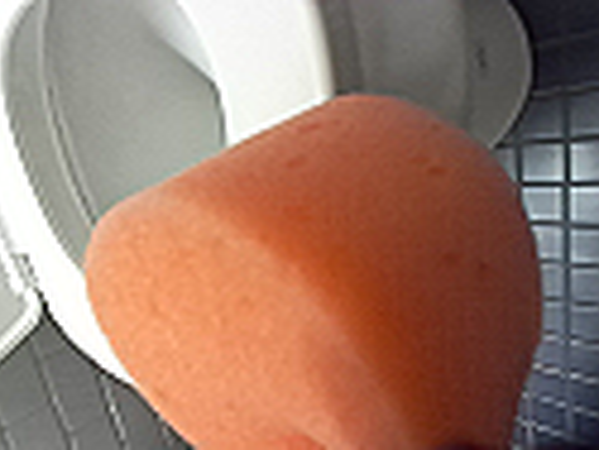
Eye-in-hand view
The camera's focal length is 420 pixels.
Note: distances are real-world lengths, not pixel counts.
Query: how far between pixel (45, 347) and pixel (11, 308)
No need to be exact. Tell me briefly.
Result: distance from pixel (45, 347) to pixel (11, 308) is roughly 37 cm
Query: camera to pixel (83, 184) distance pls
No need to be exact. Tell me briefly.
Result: The camera's distance to pixel (83, 184) comes out to 44 cm.
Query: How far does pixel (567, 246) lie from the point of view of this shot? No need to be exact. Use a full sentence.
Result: Seen from the camera, pixel (567, 246) lies at a depth of 47 cm.
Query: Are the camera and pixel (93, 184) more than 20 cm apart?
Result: yes
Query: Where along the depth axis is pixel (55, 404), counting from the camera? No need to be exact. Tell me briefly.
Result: Along the camera's viewing axis, pixel (55, 404) is 77 cm out.
